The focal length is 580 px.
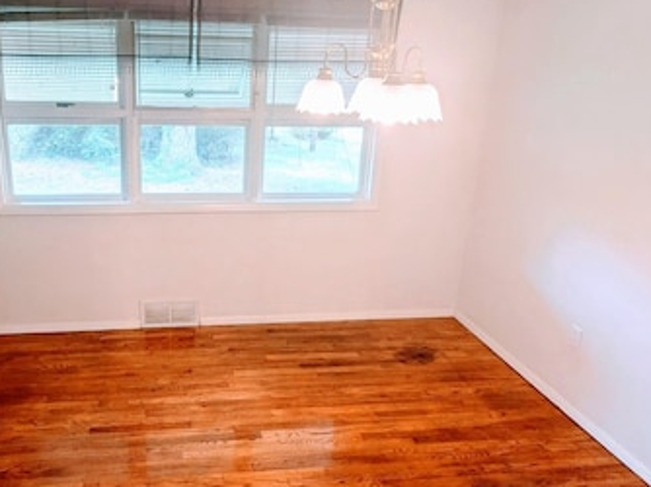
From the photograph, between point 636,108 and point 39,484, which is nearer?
point 39,484

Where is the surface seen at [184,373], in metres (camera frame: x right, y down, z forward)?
(-0.81, 0.73, 3.17)

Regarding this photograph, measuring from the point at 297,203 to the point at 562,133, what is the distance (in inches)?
58.7

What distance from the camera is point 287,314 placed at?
3.93 metres

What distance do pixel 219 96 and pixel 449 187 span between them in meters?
1.62

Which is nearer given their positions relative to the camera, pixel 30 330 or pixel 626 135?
pixel 626 135

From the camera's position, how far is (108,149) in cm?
326

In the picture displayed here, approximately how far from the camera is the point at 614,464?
2.93 meters

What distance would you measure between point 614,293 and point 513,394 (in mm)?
796

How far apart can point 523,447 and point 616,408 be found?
0.46m

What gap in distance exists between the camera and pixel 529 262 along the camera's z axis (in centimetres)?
353

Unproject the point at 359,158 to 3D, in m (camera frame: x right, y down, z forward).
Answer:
(0.19, -0.55, 3.83)

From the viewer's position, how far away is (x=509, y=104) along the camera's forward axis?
12.0ft

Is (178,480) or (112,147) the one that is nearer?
(178,480)

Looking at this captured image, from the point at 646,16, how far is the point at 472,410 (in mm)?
1984

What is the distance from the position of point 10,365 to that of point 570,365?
9.92ft

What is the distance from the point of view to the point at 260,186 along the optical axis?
11.9 feet

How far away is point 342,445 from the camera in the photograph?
277 centimetres

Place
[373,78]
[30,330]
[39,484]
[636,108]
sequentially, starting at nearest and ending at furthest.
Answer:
1. [373,78]
2. [39,484]
3. [636,108]
4. [30,330]

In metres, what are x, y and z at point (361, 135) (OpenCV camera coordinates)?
(0.20, -0.69, 3.77)

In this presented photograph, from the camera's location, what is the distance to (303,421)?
2.90m

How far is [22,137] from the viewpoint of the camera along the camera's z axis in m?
3.10

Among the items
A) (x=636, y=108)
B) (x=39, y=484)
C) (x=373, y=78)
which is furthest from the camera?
(x=636, y=108)
